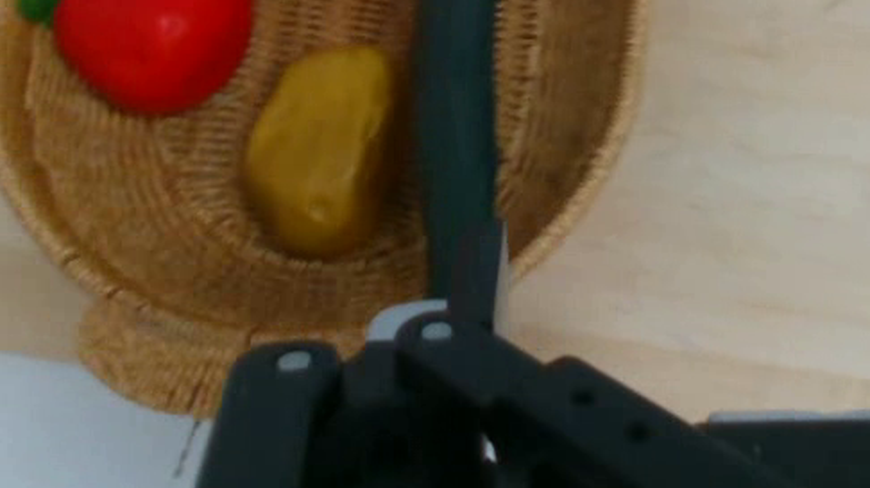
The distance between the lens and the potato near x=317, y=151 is 43.5 centimetres.
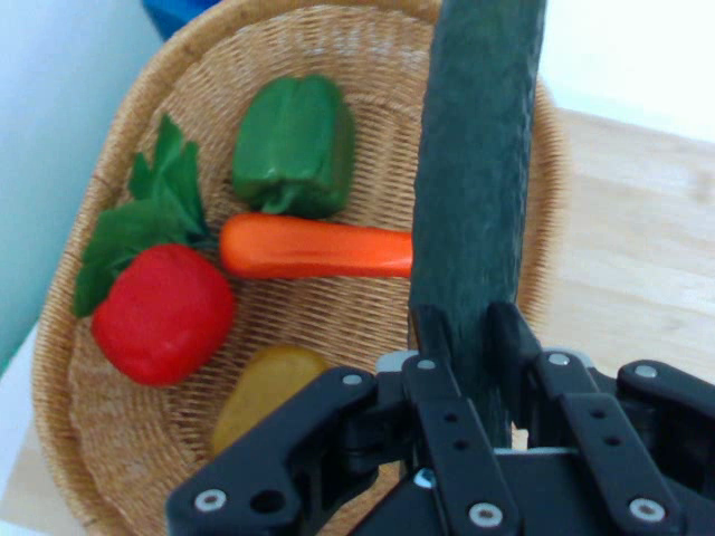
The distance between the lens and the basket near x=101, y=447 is 39.1 centimetres.
